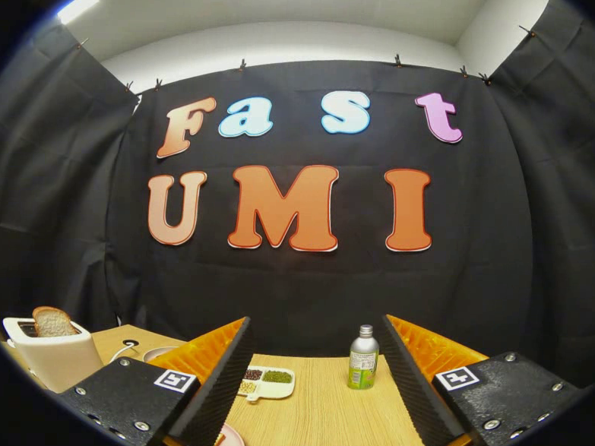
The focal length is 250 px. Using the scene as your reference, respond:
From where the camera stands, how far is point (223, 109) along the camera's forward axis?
102.1 cm

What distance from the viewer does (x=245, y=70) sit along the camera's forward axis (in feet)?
3.55

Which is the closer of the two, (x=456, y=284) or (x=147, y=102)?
(x=456, y=284)

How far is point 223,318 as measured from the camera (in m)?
0.81

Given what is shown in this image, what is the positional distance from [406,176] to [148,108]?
1.46 m

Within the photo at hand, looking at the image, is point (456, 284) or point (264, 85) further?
point (264, 85)

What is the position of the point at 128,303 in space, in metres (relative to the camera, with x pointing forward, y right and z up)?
(0.911, -0.797, -0.429)

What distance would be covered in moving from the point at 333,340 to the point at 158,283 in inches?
28.91

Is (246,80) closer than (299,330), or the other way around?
(299,330)

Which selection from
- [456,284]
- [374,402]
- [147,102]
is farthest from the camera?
[147,102]

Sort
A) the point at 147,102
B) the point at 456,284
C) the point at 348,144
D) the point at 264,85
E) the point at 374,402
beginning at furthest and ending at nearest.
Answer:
the point at 147,102 → the point at 264,85 → the point at 348,144 → the point at 456,284 → the point at 374,402

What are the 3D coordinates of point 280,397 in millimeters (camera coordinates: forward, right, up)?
(395, -47, -416)

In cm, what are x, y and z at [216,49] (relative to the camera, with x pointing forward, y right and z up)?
(128.9, -61.8, 141.0)

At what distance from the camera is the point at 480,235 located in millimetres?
721

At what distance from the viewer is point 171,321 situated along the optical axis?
86.5cm

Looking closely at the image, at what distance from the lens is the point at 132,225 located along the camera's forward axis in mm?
978

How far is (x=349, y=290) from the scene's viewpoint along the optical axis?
0.76m

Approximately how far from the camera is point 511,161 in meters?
0.74

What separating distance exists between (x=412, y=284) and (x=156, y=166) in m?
1.21

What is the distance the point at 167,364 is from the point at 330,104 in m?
1.08

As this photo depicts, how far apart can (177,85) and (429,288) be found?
5.673ft

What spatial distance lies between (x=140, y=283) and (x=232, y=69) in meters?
1.33

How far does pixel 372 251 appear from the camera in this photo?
77.6 cm
